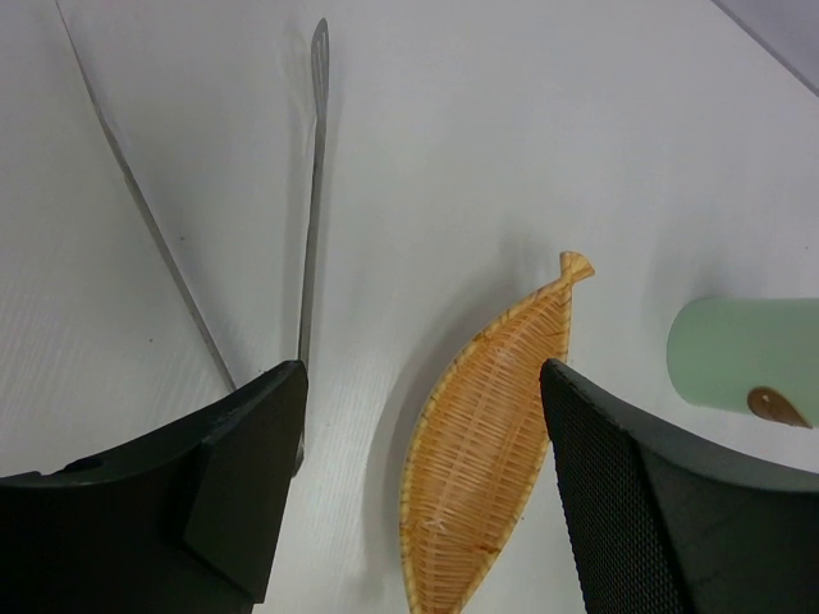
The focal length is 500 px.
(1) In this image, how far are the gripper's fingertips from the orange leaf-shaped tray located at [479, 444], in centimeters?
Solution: around 23.8 cm
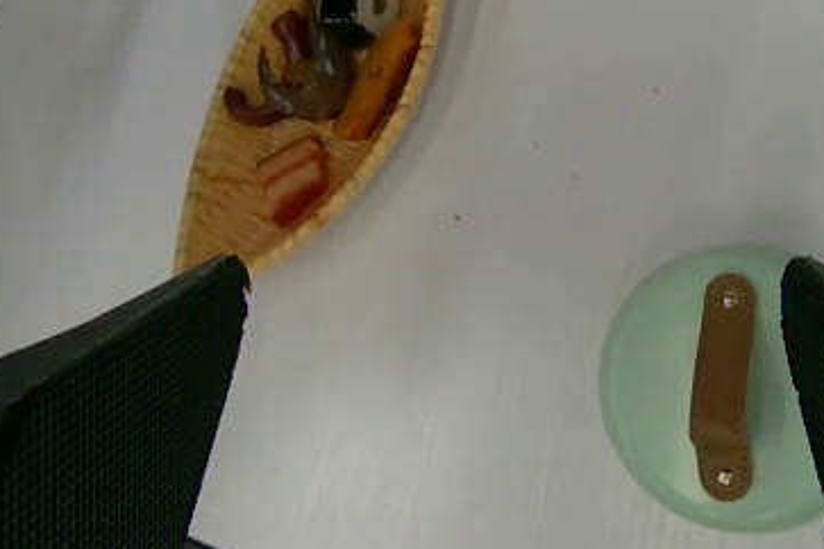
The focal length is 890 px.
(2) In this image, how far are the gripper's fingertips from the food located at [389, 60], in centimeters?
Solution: around 26.8 cm
